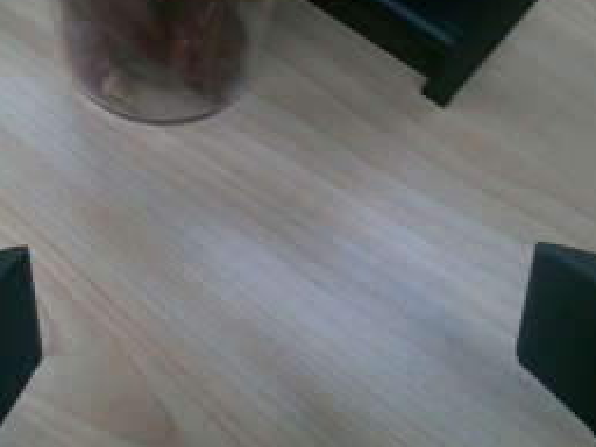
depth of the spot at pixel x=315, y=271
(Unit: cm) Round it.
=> 15 cm.
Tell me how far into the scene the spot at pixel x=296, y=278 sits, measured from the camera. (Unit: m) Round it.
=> I'd estimate 0.14 m.
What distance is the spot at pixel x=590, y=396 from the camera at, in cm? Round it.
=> Roughly 8 cm.
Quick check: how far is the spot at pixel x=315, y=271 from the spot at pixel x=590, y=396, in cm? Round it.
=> Looks like 8 cm.
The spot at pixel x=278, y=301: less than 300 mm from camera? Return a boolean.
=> true
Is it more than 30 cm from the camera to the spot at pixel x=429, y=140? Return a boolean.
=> false
